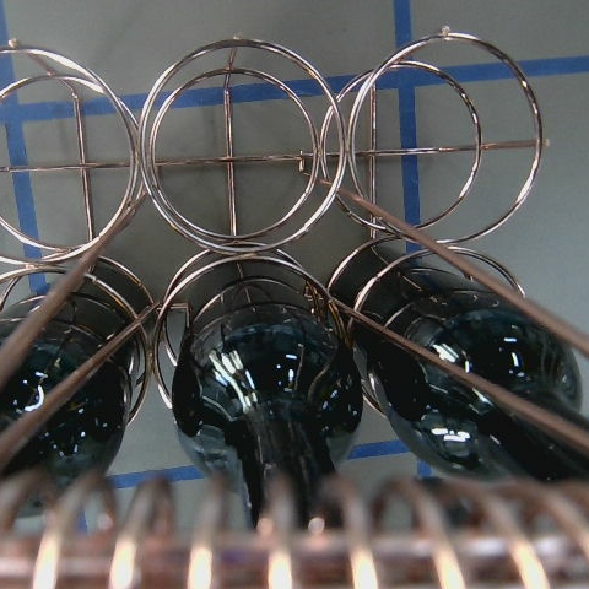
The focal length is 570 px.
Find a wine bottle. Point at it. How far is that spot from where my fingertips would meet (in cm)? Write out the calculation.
Where the fingertips would meet: pixel (288, 503), depth ≈ 16.0 cm
Wine bottle: pixel (269, 393), depth ≈ 17.6 cm
Ahead = object depth - fingertip depth = 17.6 - 16.0 = 1.6 cm
Right of the fingertips ≈ -0.5 cm
Down from the fingertips ≈ -2.8 cm
Straight-line distance = √(ahead² + right² + down²) = √(1.6² + (-0.5)² + (-2.8)²) = 3.3 cm
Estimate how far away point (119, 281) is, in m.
0.328
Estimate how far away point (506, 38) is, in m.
0.344
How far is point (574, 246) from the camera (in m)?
0.370
